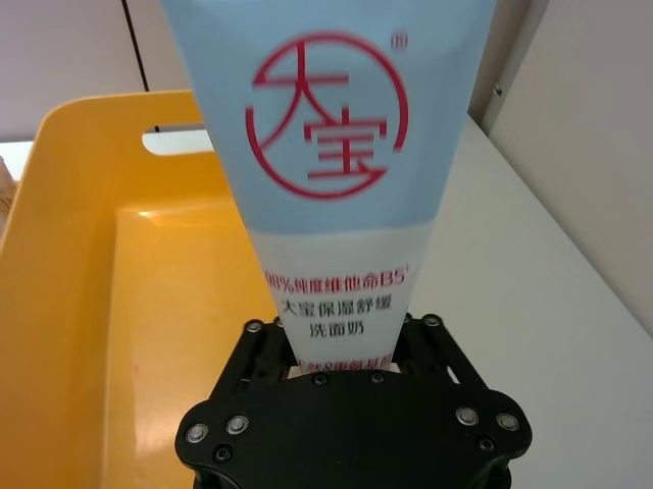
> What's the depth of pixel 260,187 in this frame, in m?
about 0.083 m
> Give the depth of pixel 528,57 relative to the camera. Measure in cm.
about 47.2 cm
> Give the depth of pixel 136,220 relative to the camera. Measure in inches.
about 14.6 in
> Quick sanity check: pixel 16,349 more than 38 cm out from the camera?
no
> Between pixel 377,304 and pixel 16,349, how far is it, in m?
about 0.209 m
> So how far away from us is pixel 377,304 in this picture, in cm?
about 10.7 cm
